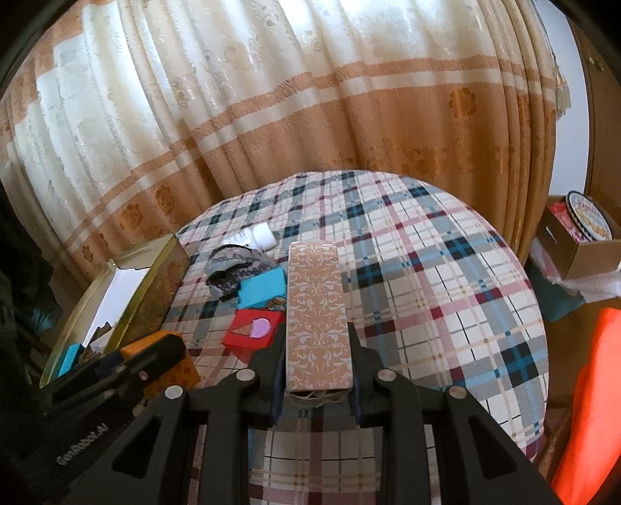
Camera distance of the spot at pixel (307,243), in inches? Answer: Depth: 4.9 inches.
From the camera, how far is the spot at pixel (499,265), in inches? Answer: 5.6 inches or so.
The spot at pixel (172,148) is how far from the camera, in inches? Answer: Depth: 16.7 inches.
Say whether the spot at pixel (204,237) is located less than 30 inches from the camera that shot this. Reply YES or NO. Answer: YES
